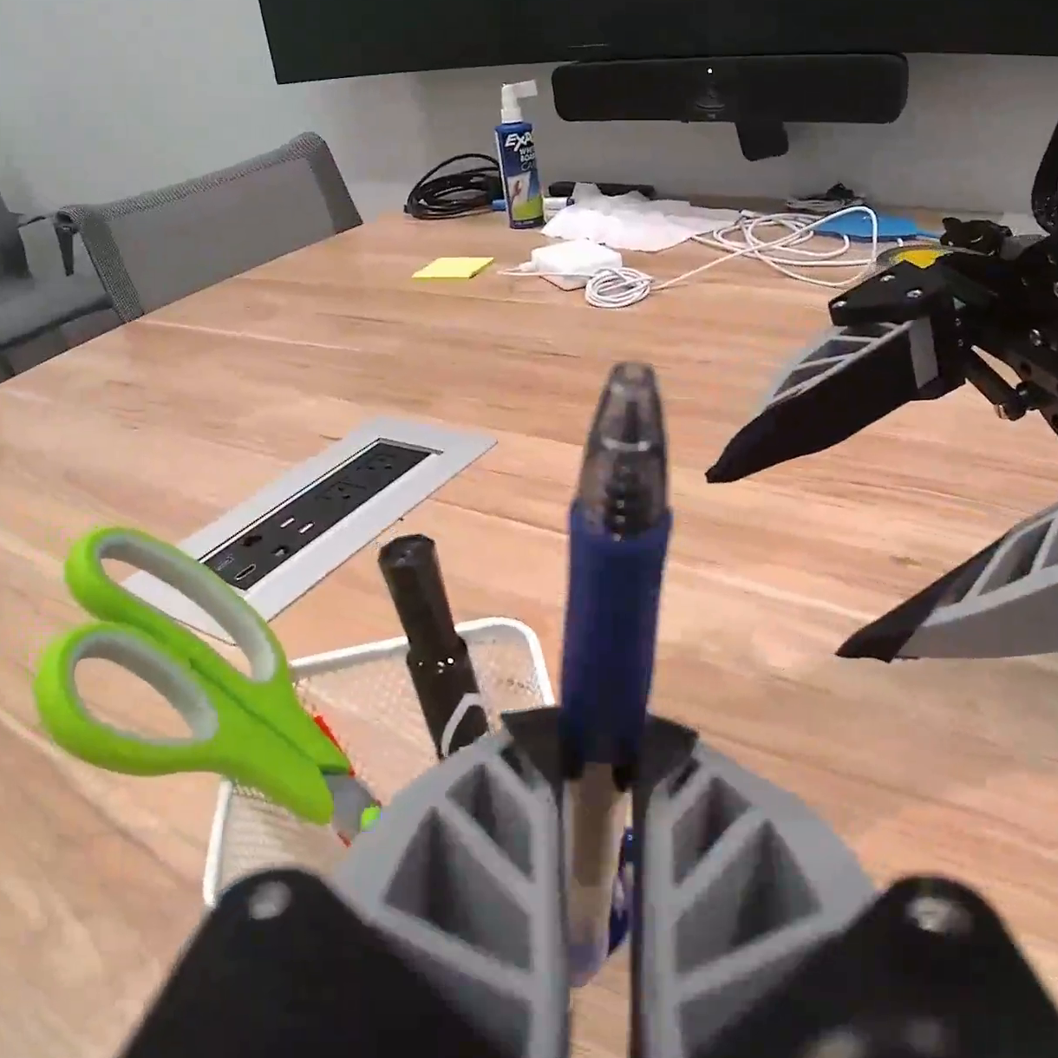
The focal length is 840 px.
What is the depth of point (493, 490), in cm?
56.0
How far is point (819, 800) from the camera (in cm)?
33.4
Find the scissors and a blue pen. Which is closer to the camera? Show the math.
Scissors: pixel (252, 732), depth ≈ 22.8 cm
Blue pen: pixel (623, 511), depth ≈ 8.3 cm
Compare the depths: 8.3 < 22.8
Answer: blue pen
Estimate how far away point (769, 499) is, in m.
0.526
